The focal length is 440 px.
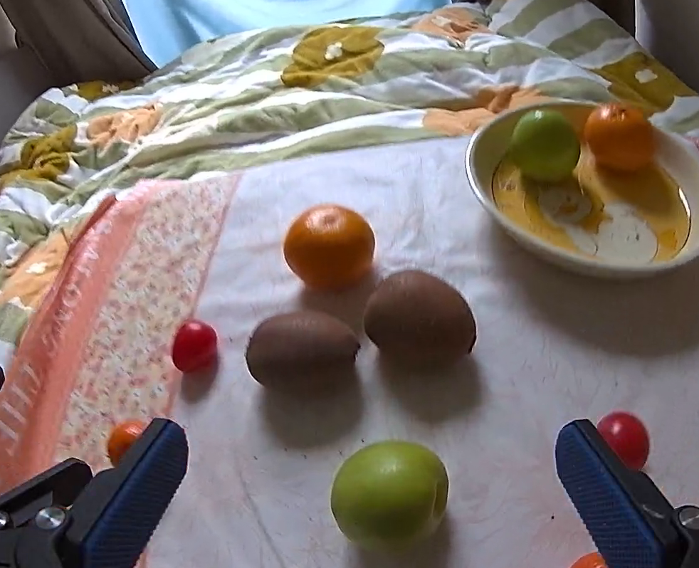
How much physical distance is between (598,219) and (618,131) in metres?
0.073

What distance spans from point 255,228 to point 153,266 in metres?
0.098

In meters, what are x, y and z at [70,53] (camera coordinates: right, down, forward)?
(-1.027, -0.847, 1.193)

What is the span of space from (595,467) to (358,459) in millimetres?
112

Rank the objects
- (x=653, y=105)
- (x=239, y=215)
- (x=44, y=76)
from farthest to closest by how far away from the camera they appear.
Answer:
(x=44, y=76) → (x=653, y=105) → (x=239, y=215)

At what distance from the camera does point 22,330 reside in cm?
63.1

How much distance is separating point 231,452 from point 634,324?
0.251m

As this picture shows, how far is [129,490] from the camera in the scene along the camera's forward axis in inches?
3.06

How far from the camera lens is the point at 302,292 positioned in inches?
11.69

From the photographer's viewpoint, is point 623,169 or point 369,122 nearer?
point 623,169

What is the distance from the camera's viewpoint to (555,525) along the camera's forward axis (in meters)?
0.168

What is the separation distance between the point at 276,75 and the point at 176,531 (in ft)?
3.182

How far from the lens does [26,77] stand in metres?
1.117

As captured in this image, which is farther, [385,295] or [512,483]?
[385,295]

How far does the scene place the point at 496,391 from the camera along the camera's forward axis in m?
0.221

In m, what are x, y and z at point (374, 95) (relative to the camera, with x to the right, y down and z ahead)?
(0.046, -0.369, 0.796)

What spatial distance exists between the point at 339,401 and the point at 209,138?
2.459ft

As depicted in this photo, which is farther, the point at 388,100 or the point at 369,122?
the point at 388,100

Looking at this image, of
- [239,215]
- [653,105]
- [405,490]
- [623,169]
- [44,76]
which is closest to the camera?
[405,490]

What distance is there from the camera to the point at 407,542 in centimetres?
15.5

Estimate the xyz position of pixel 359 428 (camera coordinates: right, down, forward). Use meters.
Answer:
(0.005, 0.078, 0.226)

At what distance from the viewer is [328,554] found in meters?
0.185

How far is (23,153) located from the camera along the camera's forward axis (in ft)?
3.143
